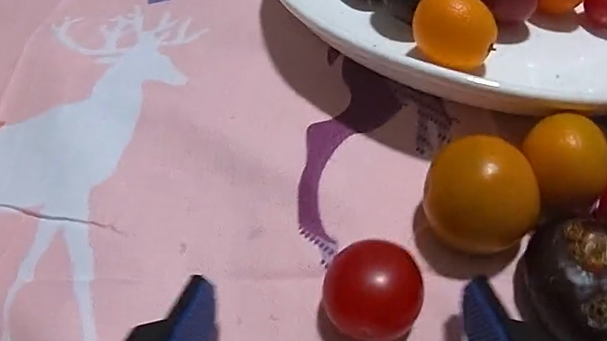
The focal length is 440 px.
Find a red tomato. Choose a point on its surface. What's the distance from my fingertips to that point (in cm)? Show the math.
Where the fingertips would meet: pixel (336, 287), depth ≈ 13.1 cm
Red tomato: pixel (372, 284), depth ≈ 11.4 cm
Forward = object depth - fingertip depth = 11.4 - 13.1 = -1.7 cm
Right of the fingertips ≈ 1.0 cm
Down from the fingertips ≈ -0.5 cm
Total distance = √(forward² + right² + down²) = √((-1.7)² + 1.0² + (-0.5)²) = 2.0 cm
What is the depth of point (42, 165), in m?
0.171
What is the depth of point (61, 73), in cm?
20.8
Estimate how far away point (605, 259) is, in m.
0.116
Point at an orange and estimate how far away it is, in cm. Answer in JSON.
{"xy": [456, 29], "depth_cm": 16.9}
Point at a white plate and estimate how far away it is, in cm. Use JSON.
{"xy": [540, 68], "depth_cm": 19.3}
